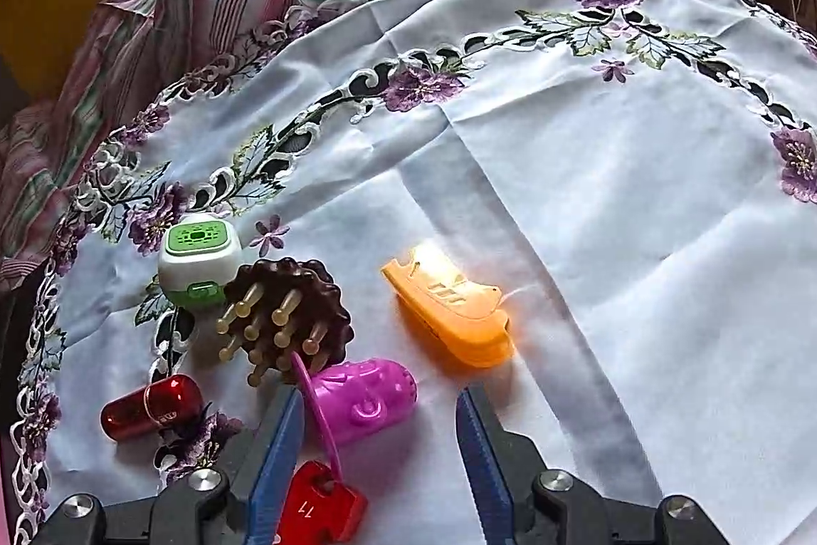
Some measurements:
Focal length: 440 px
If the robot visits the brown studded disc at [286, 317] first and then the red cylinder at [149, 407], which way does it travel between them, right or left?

Left.

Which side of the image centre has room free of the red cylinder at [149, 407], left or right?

Right.

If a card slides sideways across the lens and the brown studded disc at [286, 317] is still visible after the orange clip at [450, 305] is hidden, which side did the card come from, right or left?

Right.

